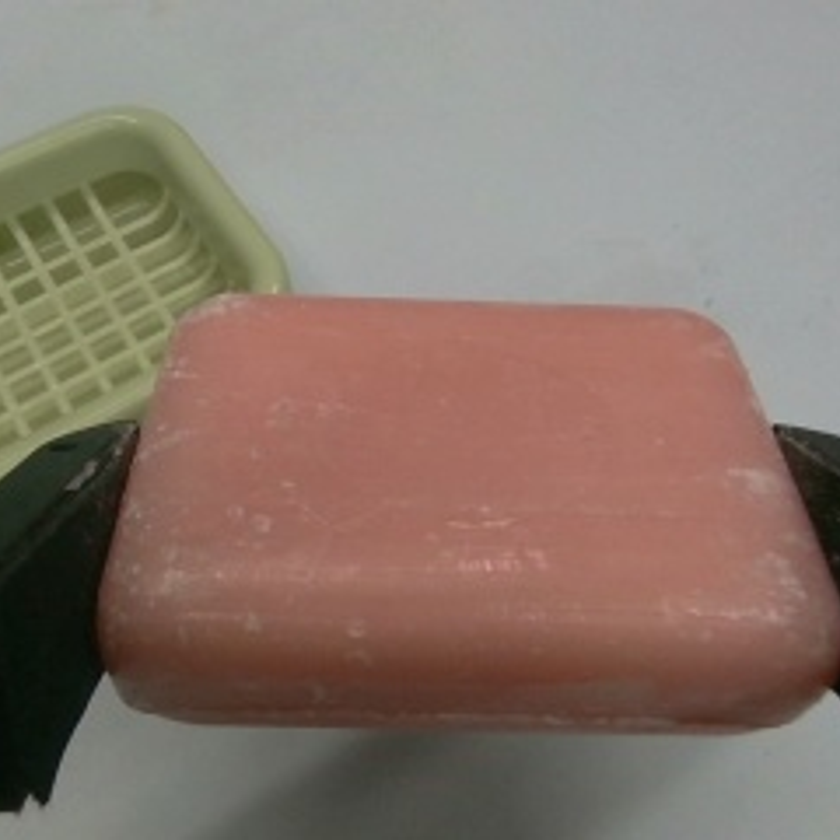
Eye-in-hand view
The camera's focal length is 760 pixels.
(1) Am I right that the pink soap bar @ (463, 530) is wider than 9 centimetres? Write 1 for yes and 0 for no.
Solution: 0
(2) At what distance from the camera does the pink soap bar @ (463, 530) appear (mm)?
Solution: Maybe 77 millimetres.
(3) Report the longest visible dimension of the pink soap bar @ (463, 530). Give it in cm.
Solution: Maybe 7 centimetres.
